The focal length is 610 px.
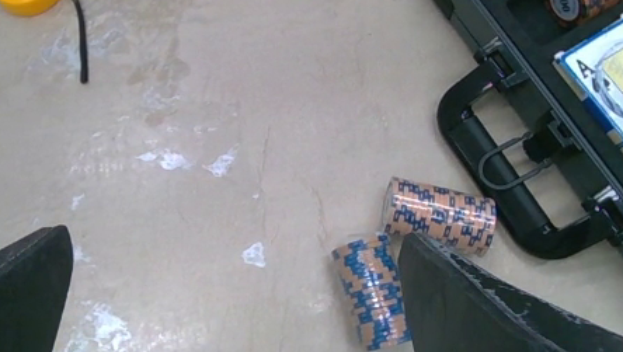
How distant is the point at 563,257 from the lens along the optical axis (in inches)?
16.45

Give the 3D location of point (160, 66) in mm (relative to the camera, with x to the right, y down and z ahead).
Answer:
(-117, -85, 457)

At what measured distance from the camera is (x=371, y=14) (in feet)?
1.570

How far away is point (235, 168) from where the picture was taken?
0.441 m

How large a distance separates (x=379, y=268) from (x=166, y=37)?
241 millimetres

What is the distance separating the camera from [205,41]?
1.526 ft

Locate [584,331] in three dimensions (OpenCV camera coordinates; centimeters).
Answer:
(3.8, 2.2, 9.0)

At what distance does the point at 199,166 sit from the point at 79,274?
4.45 inches

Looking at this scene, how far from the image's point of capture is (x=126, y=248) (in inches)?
16.59

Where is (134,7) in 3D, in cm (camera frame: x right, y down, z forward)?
(-14.3, -13.5, 46.9)

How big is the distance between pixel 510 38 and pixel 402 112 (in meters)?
0.091

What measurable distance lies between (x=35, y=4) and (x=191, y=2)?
12.2 centimetres

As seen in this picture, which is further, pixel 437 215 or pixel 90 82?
pixel 90 82

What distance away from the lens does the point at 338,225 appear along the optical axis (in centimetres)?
43.5

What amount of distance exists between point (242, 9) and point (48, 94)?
16.5 centimetres

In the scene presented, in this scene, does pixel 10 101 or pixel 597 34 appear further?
pixel 10 101

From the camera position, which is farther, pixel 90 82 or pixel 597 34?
pixel 90 82

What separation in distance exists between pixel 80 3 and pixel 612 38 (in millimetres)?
392

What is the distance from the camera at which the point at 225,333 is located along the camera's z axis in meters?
0.412

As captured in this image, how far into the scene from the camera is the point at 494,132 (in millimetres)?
455

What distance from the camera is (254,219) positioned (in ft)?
1.418
